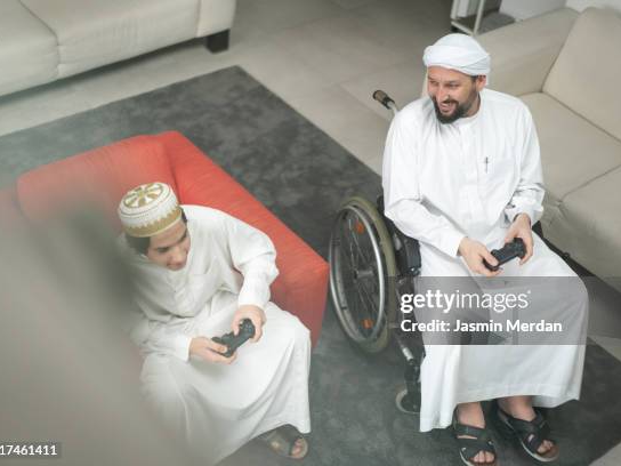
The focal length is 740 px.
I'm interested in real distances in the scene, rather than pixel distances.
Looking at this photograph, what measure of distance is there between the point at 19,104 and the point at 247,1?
136 cm

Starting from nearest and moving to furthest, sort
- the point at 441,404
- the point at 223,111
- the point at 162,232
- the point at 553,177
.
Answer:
1. the point at 162,232
2. the point at 441,404
3. the point at 553,177
4. the point at 223,111

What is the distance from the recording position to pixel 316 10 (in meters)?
3.70

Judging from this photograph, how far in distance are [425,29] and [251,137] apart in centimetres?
127

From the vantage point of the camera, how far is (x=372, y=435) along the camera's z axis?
196cm

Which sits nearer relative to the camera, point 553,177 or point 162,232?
point 162,232

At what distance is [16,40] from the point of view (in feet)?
8.80

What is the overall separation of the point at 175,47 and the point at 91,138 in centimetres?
77

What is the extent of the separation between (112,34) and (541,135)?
1.67m

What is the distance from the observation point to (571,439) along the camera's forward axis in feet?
6.56

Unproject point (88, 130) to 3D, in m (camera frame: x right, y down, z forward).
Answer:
(-0.83, -0.38, 2.80)

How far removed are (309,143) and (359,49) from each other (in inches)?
31.5

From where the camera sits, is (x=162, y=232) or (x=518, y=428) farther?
(x=518, y=428)

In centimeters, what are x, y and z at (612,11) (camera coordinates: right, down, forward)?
(107, -79, 263)

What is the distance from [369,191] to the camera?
270cm

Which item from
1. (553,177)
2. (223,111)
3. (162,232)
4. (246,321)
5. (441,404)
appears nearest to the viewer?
(162,232)

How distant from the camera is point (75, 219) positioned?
254mm

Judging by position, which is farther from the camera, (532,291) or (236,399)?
(532,291)

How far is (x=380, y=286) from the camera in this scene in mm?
1794

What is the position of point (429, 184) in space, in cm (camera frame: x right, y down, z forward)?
(30, -12, 186)

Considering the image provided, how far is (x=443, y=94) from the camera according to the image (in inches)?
70.3

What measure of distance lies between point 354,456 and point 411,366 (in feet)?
0.92

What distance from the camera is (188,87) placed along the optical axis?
310cm
